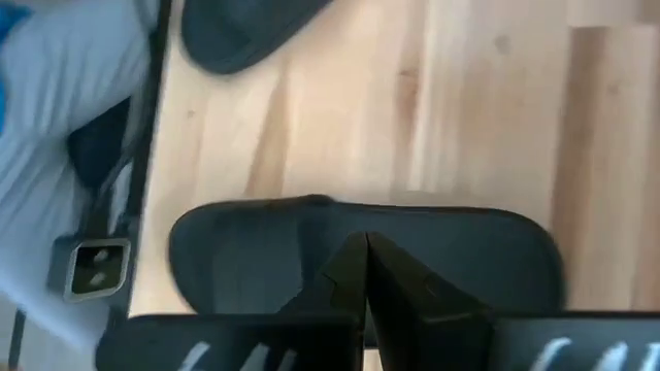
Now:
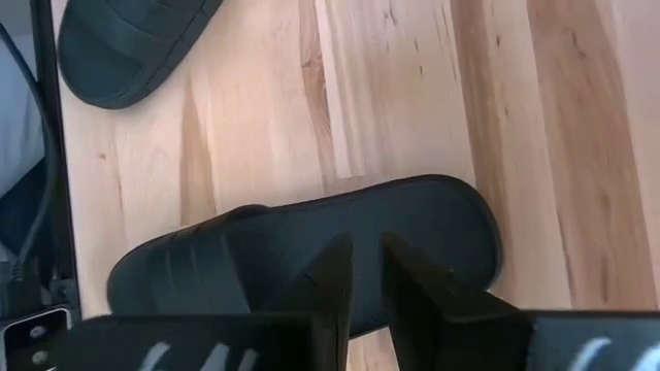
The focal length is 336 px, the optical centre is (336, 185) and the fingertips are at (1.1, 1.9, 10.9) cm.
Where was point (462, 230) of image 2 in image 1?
[527, 274]
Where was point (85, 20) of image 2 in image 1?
out of view
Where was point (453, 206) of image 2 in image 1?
[524, 249]
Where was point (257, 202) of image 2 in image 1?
[327, 193]
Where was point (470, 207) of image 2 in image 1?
[542, 255]
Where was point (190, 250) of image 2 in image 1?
[258, 224]
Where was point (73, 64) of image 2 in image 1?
[192, 29]
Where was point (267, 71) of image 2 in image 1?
[363, 72]
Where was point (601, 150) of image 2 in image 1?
out of view
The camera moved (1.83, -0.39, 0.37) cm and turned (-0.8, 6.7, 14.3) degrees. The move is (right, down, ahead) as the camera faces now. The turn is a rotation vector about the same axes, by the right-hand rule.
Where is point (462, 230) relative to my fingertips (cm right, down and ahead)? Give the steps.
Same point in image 1: (527, 274)
Lens distortion: small
Without the rotation = (527, 274) rotated by (0.8, -6.7, -14.3) degrees = (492, 222)
Shift in x = 492 - 462 = 30 px
Pixels from centre = 492 - 336 = 156 px
Depth = (focal length · move right - pixels from centre · move ahead) / shift = (336 · 1.83 - 156 · 0.37) / 30 = (614.88 - 57.72) / 30 = 557.16 / 30 = 18.6 cm
Right of the camera = (x - centre x) · depth / focal length = (462 - 336) · 18.6 / 336 = 7.0 cm
Down from the camera = (y - centre y) · depth / focal length = (230 - 185) · 18.6 / 336 = 2.5 cm
From the fingertips = (right, down, depth) - fingertips = (7.0, 2.5, 18.6) - (1.1, 1.9, 10.9) = (5.9, 0.6, 7.7) cm
Is that point where the fingertips would close? no
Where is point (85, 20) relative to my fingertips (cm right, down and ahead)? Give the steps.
Same point in image 1: out of view, so can't triangulate
Estimated depth ≈ 22.2 cm
Right of the camera ≈ -16.9 cm
Down from the camera ≈ -11.1 cm
From the fingertips = (right, down, depth) - fingertips = (-16.9, -11.1, 22.2) - (1.1, 1.9, 10.9) = (-18.0, -13.0, 11.3) cm
Is that point where the fingertips would close? no
